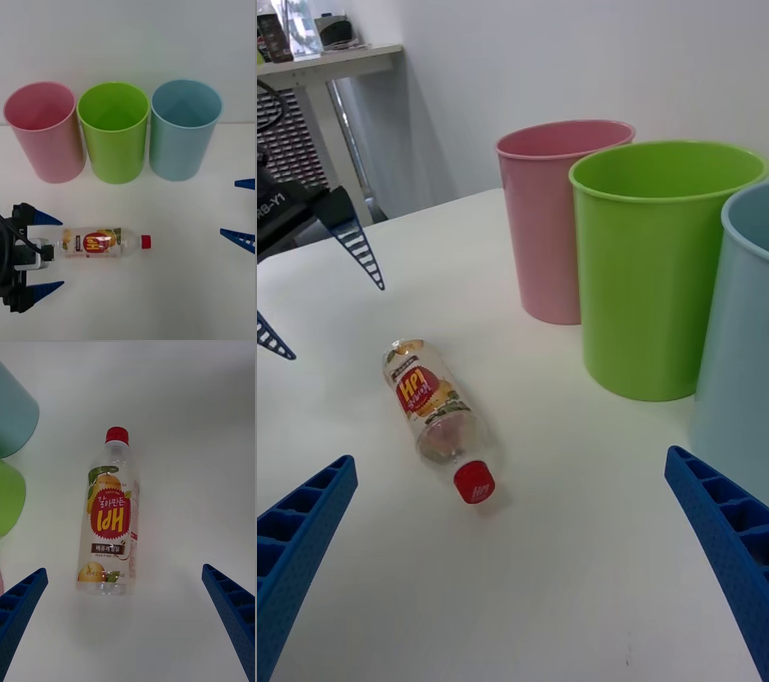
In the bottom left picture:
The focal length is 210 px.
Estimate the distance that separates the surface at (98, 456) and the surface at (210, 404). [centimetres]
About 16.3 centimetres

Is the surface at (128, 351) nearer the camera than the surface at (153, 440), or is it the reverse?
The surface at (153, 440)

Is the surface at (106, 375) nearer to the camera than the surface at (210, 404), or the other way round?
The surface at (210, 404)

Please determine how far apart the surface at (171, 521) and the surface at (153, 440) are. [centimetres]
About 12.3 centimetres

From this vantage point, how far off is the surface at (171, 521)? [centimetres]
About 25.6 centimetres

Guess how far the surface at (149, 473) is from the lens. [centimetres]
About 28.6 centimetres

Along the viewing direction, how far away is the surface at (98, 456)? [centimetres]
About 26.1 centimetres

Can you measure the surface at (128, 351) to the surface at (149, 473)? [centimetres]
About 24.3 centimetres

